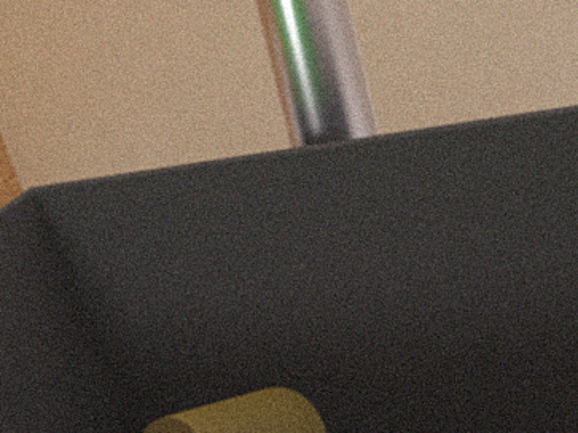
the point at (x=500, y=312) camera range - 847 millimeters
depth of the point at (x=309, y=346) - 923 millimeters
distance from camera to the point at (x=253, y=379) - 957 millimeters
the point at (x=253, y=379) / the point at (x=309, y=346) distance - 58 millimeters
point-to-point distance the point at (x=199, y=339)–the point at (x=296, y=277) - 103 millimeters
depth at the point at (x=268, y=252) - 904 millimeters
measured depth of the point at (x=312, y=378) - 933 millimeters
lens-to-point at (x=296, y=277) distance - 903 millimeters
